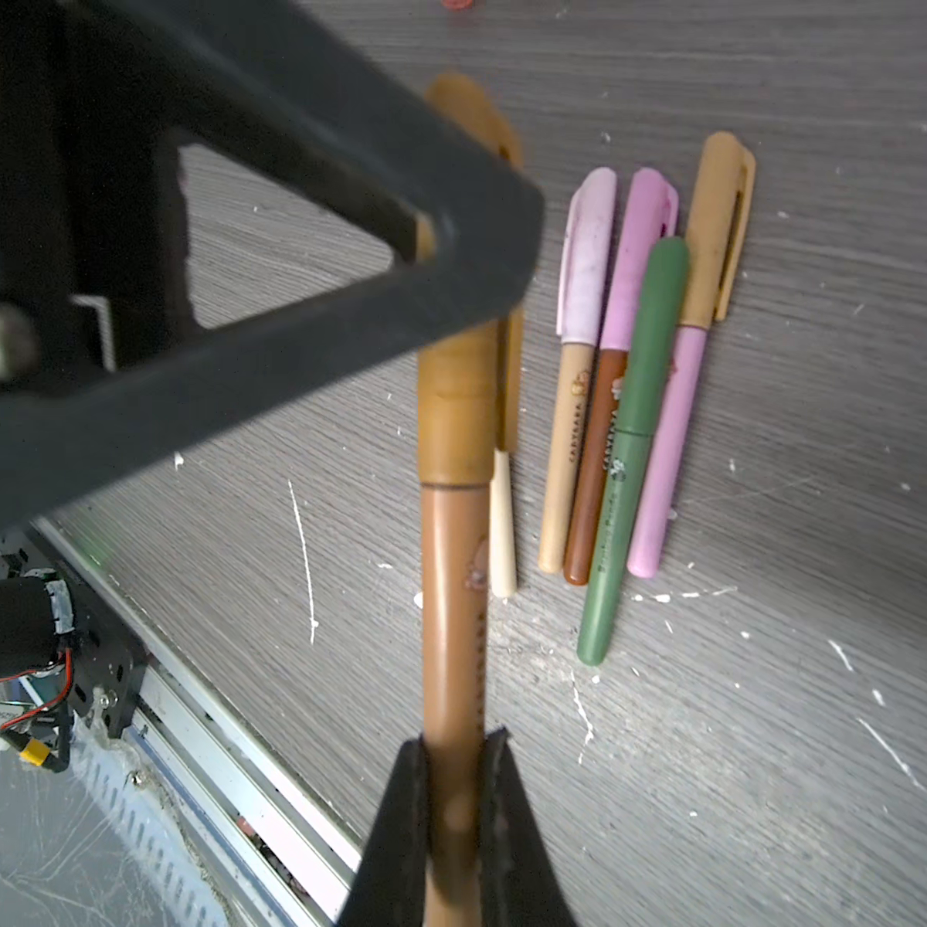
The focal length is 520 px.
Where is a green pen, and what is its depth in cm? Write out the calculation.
Pixel: (663, 284)
Edges: (588, 664), (673, 238)
Apparent size = sqrt((673 - 588)^2 + (664 - 238)^2) = 434 px
True size ≈ 13.7 cm
Depth = focal length * true size / apparent size = 520 * 13.7 / 434 = 16.4 cm
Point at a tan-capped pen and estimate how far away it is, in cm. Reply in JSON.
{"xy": [467, 394], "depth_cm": 7.7}
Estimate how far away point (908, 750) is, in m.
0.150
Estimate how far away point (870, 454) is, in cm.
15.5
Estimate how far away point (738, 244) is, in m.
0.167
